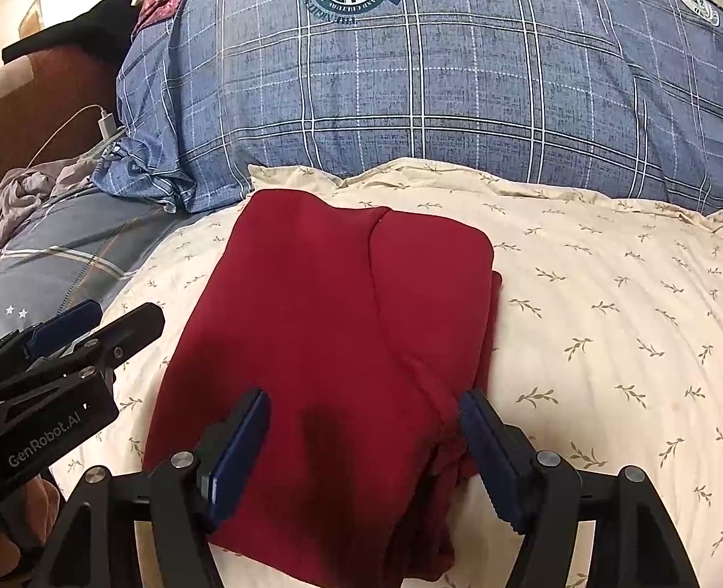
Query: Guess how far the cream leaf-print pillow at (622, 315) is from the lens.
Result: Roughly 19.8 centimetres.
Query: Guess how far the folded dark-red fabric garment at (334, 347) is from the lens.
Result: Roughly 16.9 centimetres.
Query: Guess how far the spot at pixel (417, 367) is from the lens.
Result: Roughly 14.6 centimetres.
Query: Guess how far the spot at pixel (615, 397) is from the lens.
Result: Roughly 15.6 centimetres.
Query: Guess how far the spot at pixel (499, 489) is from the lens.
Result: Roughly 7.1 centimetres.
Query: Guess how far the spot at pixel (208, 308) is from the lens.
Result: Roughly 21.0 centimetres.
